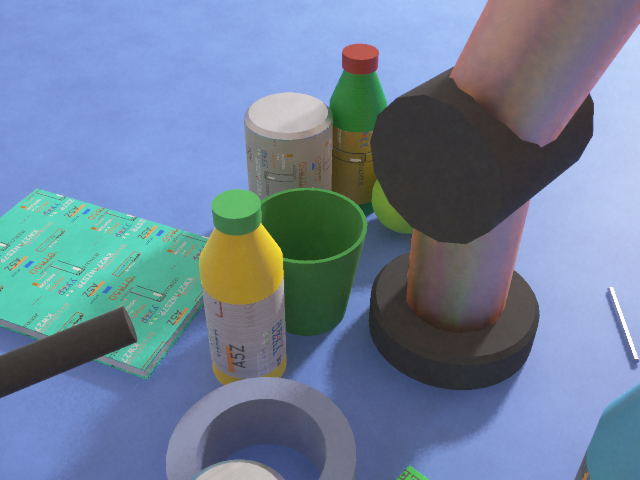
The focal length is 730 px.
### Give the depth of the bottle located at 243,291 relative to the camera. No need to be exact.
45 cm.

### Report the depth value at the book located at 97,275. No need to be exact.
59 cm.

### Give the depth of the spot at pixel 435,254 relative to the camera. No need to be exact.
48 cm.

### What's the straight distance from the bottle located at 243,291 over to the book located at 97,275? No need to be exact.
19 cm.

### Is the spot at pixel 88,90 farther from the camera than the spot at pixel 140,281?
Yes.

